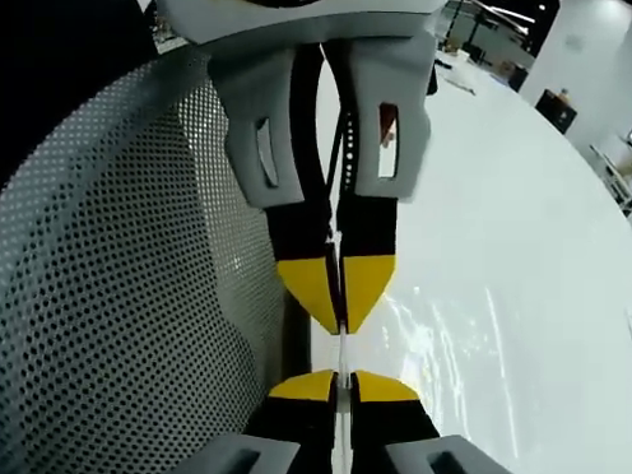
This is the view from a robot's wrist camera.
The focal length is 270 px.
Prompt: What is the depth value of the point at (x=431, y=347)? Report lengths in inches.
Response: 7.2 in

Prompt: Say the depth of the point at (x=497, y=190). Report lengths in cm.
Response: 33.3 cm

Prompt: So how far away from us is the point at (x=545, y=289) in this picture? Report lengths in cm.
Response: 23.2 cm

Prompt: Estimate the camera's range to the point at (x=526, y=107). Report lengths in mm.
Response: 888 mm

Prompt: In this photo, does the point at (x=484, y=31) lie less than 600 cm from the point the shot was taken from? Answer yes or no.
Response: Yes

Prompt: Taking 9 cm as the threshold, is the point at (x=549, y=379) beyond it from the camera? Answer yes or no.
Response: Yes

